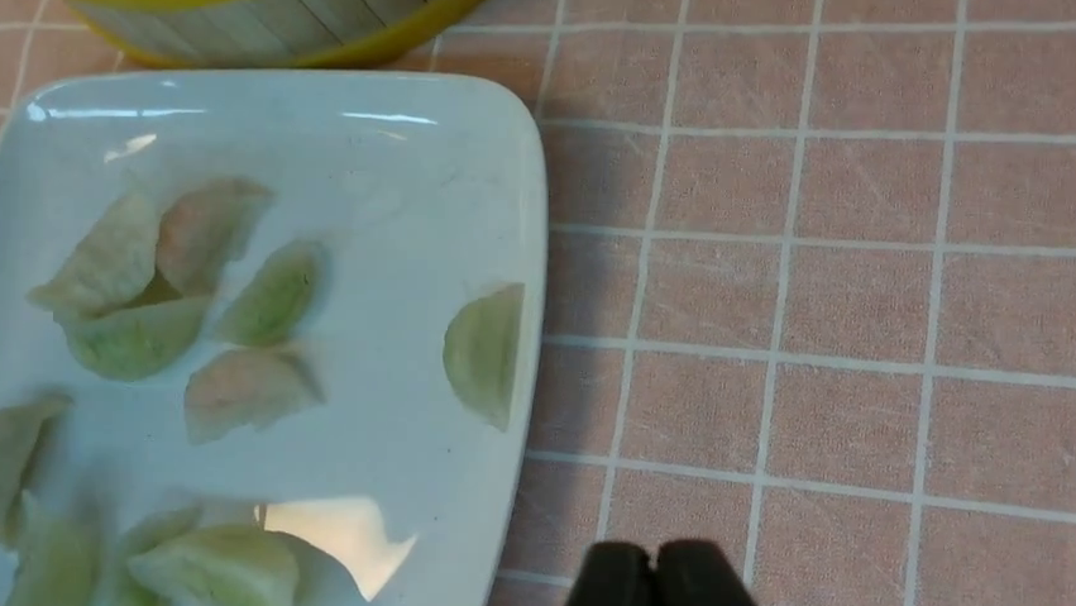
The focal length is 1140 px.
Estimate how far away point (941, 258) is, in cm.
36.2
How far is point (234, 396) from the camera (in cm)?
39.6
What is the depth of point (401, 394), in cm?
39.5
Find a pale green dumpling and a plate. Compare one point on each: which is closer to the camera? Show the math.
Pale green dumpling: pixel (484, 327), depth ~ 38.0 cm
Plate: pixel (395, 160), depth ~ 42.0 cm
Compare the depths: 38.0 < 42.0
Closer to the camera: pale green dumpling
